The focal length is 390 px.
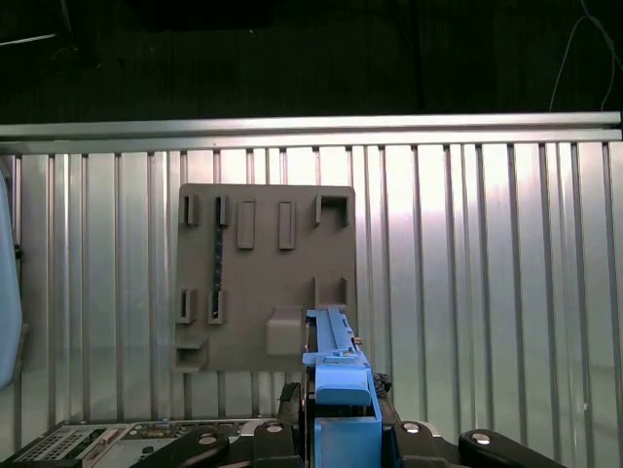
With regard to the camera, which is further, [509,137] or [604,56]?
[604,56]

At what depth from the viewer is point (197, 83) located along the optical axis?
4.163 feet

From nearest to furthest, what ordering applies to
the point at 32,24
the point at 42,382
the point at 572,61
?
the point at 42,382 < the point at 32,24 < the point at 572,61

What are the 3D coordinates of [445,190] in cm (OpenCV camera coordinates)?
(16.1, -5.8, 46.5)

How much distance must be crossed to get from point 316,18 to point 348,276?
114.4 centimetres

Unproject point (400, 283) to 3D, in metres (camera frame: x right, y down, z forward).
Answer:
(0.106, 0.053, 0.459)

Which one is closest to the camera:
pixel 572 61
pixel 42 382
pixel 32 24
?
pixel 42 382

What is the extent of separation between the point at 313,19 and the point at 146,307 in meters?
1.184

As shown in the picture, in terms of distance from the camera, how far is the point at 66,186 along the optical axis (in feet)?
1.494

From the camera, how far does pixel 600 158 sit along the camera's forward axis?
1.541 ft

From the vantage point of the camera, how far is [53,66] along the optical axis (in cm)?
125.5

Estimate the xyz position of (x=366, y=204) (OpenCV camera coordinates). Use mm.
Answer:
(66, -41, 462)

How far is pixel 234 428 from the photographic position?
16.64 inches

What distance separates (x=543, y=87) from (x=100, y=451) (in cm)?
154.5

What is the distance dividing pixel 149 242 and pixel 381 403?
0.390m

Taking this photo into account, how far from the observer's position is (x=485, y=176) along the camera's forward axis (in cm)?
46.6

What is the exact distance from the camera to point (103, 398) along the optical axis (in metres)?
0.446

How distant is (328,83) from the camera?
4.185 feet

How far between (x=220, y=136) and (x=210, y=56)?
3.181 ft

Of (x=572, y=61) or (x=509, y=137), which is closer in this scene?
(x=509, y=137)

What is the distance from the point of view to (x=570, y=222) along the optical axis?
466 mm
